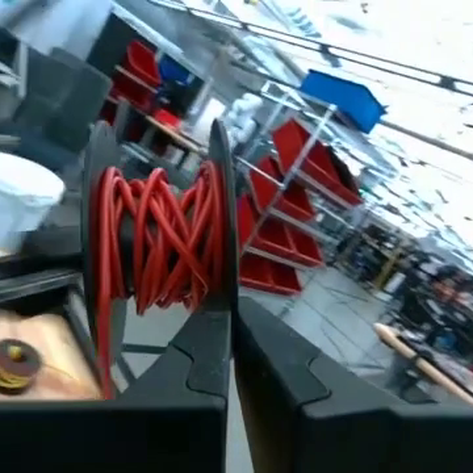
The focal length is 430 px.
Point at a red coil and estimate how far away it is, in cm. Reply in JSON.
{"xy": [179, 222], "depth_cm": 11.1}
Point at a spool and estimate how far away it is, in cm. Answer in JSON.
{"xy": [103, 151], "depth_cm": 11.8}
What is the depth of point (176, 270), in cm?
10.9
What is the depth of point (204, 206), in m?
0.11
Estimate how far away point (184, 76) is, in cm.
482.1
